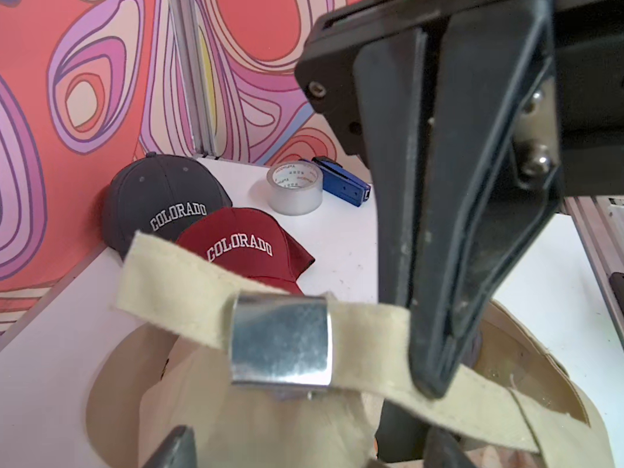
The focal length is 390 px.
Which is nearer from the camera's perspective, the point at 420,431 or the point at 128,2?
the point at 420,431

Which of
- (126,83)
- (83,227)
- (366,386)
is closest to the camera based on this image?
(366,386)

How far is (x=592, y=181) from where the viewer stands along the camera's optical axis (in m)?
0.125

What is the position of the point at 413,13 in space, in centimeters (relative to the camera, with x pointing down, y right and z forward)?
(-5.6, 2.8, 10.6)

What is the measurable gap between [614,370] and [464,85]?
0.498m

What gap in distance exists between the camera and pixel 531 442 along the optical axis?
11.2cm

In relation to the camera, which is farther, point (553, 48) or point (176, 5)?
point (176, 5)

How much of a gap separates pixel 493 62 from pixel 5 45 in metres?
0.568

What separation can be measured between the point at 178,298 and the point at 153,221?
0.492 meters

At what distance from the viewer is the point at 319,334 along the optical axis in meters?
0.086

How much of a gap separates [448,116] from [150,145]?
2.386 ft

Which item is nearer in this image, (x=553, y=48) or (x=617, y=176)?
(x=553, y=48)

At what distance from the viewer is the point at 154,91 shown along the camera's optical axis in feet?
2.335

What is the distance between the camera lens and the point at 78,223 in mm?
591

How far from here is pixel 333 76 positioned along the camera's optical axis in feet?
0.414

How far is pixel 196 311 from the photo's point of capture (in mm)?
89

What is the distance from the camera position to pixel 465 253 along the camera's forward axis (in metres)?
0.089

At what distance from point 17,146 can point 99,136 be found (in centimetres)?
13.6

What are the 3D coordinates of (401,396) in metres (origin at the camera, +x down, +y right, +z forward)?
(0.032, 0.019, 0.084)

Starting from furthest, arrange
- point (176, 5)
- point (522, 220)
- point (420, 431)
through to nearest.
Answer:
point (176, 5) → point (420, 431) → point (522, 220)

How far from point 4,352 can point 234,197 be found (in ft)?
1.261

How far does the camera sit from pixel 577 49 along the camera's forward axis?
10.1cm

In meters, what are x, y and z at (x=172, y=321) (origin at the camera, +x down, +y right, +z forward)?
(0.018, -0.031, 0.087)
